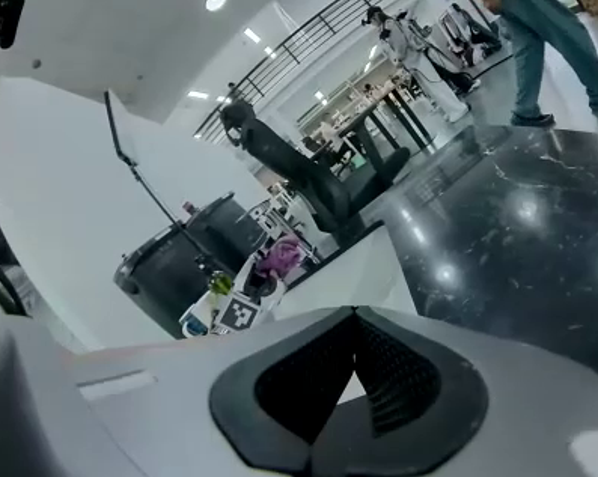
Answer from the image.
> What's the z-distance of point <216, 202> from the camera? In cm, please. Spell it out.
two hundred thirteen centimetres
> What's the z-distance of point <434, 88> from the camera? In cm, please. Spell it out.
one hundred eighty-one centimetres
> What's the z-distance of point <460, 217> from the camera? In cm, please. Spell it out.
twenty-four centimetres
